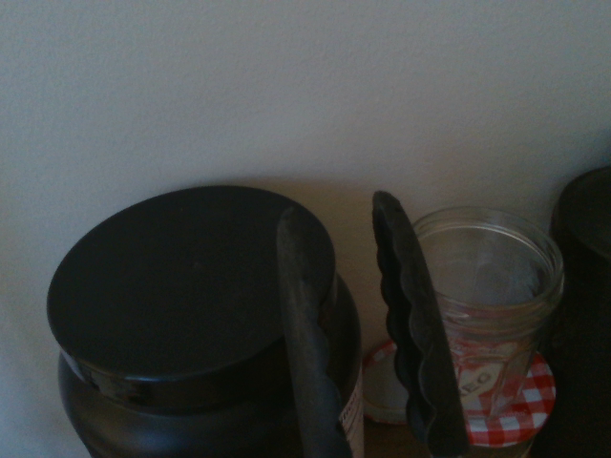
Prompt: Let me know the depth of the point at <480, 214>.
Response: About 30.3 cm.

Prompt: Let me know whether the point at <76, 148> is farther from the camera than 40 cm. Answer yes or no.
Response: No.

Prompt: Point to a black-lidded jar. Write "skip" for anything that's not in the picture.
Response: <192, 287>

